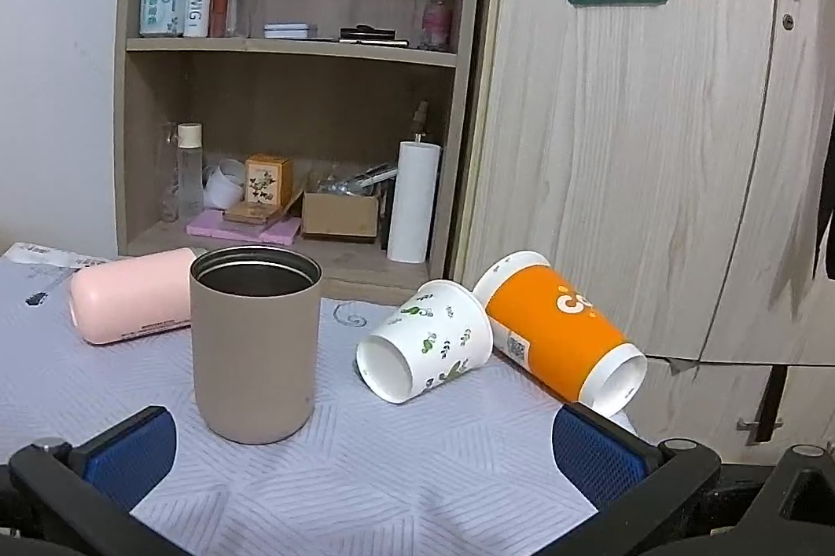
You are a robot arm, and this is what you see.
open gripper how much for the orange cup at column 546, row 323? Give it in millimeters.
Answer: 68 millimeters
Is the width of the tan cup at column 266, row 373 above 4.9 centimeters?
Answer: yes
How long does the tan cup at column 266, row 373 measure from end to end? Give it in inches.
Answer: 4.7 inches
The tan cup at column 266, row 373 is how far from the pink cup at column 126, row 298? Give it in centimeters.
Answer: 16.1 centimeters
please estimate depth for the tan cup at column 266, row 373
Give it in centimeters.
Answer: 31.6 centimeters
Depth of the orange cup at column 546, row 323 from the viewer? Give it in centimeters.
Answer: 41.3 centimeters
